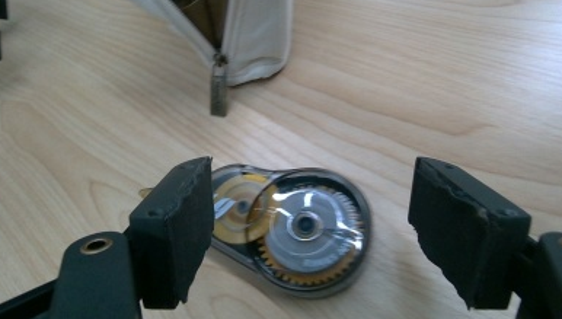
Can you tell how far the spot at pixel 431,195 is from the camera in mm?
85 millimeters
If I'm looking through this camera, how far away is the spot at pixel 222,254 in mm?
134 millimeters
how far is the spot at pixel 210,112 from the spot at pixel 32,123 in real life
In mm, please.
128 millimeters
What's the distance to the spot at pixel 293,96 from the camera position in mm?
176 millimeters
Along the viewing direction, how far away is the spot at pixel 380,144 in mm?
148 millimeters
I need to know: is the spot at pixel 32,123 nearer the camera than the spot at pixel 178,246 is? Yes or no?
No
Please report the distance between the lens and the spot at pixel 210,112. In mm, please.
182 millimeters
